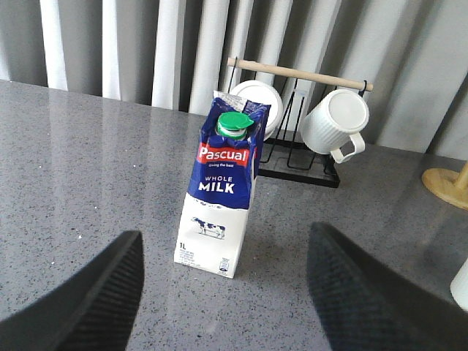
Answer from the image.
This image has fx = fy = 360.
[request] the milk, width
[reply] 0.06 meters
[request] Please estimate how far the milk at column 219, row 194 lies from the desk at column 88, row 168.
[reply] 0.29 meters
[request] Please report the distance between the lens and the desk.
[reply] 0.56 meters
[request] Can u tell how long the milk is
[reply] 0.21 meters
